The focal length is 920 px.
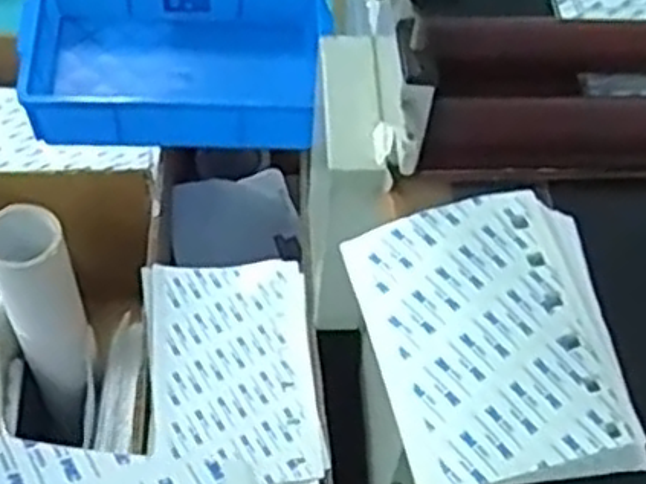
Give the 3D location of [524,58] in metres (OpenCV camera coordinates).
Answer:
(0.184, -0.167, 0.845)

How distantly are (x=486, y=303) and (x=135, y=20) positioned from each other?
675 millimetres

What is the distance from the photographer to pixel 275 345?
3.308 feet

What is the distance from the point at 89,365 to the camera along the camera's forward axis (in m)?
1.146

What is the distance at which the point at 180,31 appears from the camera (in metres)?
1.192

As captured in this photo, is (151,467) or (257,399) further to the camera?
(257,399)

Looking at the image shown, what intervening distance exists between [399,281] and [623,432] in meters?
0.199

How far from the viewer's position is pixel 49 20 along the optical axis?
113.3cm

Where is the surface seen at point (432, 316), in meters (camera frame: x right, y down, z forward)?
(0.084, 0.057, 0.696)

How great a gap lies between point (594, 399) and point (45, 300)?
2.330 feet

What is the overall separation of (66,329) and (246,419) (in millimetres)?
305

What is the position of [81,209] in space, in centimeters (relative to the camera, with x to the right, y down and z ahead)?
(-32.7, -4.3, 125.3)

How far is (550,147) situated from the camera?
821mm

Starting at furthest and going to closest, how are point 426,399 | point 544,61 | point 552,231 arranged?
point 544,61 → point 552,231 → point 426,399

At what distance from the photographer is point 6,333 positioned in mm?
1123

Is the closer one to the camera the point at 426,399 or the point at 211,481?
the point at 211,481

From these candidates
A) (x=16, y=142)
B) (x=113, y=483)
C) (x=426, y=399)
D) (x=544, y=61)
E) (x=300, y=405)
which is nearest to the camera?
(x=113, y=483)

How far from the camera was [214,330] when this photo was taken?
1014mm

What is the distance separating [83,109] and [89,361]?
31.5 cm

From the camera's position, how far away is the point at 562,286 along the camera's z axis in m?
0.714

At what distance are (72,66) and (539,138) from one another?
0.630 meters

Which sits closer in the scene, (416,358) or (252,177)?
(416,358)

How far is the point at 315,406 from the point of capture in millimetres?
967
